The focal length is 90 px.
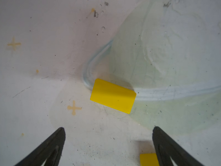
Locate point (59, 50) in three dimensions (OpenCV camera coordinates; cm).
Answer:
(-7.9, -4.7, 14.3)

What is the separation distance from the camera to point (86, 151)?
16.7cm

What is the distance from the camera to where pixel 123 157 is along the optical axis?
163 millimetres

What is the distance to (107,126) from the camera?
0.157 meters

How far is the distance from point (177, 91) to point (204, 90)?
0.037 metres

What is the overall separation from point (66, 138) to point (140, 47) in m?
0.186

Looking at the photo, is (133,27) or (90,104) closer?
(133,27)

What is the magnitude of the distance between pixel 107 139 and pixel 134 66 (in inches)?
4.73

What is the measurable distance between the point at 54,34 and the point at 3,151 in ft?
0.762

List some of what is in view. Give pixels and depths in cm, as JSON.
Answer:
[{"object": "yellow bar", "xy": [112, 96], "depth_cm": 13.2}]

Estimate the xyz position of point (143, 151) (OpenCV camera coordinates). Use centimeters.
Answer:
(5.5, 10.6, 15.9)

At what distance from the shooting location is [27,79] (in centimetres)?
15.4

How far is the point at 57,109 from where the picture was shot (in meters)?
0.159

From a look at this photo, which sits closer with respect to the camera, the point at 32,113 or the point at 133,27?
the point at 133,27

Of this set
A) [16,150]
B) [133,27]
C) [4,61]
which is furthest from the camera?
[16,150]

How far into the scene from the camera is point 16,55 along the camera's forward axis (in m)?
0.150

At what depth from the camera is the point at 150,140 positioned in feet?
0.508

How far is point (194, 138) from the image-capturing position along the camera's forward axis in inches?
5.85
